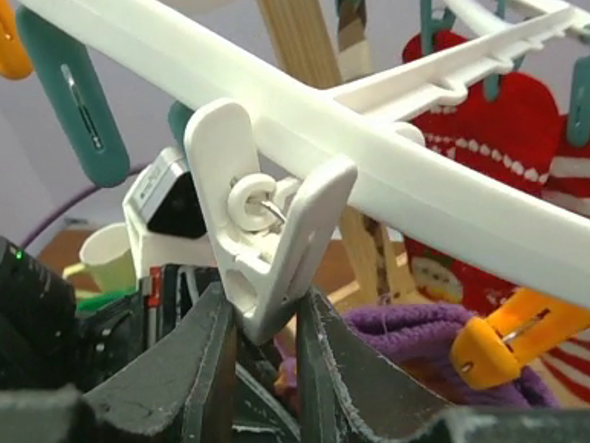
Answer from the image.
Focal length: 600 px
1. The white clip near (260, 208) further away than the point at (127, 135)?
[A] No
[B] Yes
A
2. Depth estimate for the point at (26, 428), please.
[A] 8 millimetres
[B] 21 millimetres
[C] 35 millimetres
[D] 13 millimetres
C
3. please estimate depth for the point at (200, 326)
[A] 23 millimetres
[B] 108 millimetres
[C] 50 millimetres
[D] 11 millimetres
B
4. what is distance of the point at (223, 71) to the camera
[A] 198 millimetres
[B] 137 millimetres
B
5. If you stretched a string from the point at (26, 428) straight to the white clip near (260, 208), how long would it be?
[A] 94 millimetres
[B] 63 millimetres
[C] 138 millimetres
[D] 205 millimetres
A
